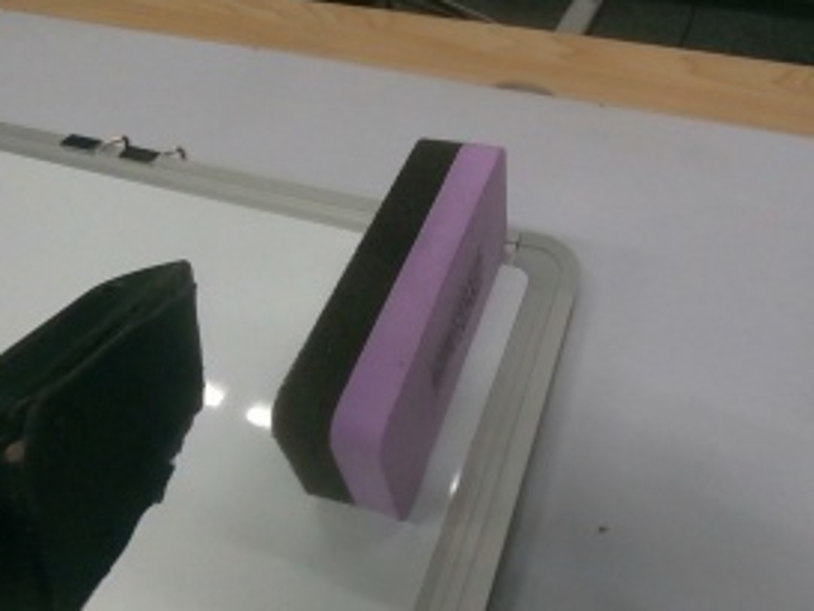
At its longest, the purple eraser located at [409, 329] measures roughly 11.1 cm.
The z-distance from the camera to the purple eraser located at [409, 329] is 16.2 cm.
